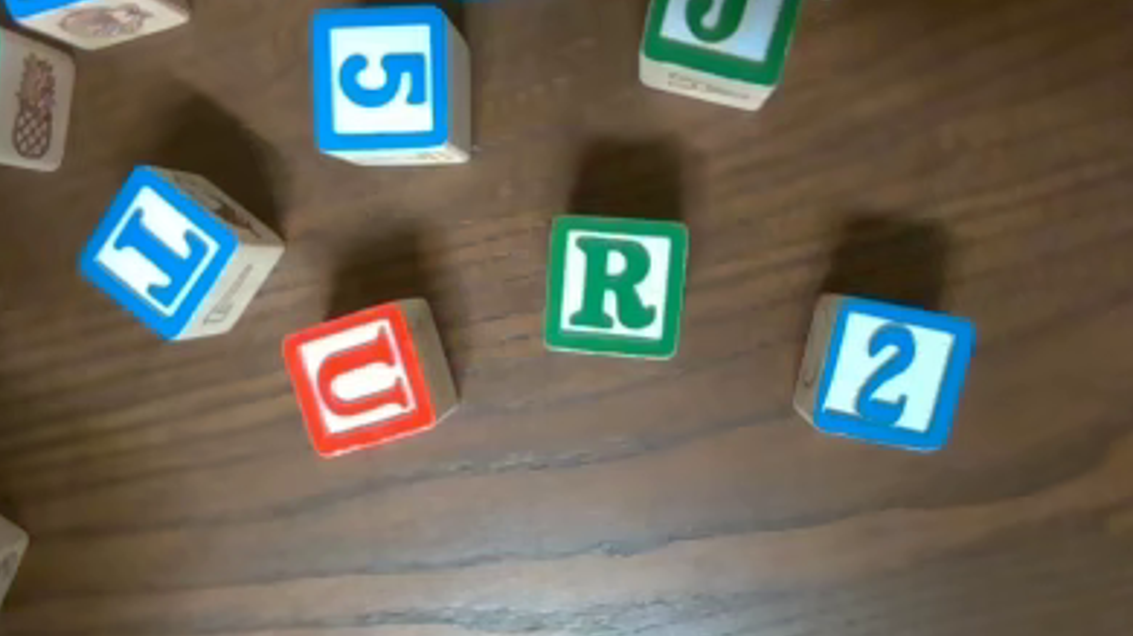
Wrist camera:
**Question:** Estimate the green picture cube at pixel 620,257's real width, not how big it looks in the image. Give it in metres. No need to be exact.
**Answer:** about 0.03 m

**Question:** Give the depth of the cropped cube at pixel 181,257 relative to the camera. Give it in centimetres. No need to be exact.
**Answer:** about 22 cm

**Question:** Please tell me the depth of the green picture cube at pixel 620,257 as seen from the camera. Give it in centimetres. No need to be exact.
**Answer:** about 21 cm

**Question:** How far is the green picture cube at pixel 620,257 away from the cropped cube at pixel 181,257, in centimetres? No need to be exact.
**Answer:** about 10 cm

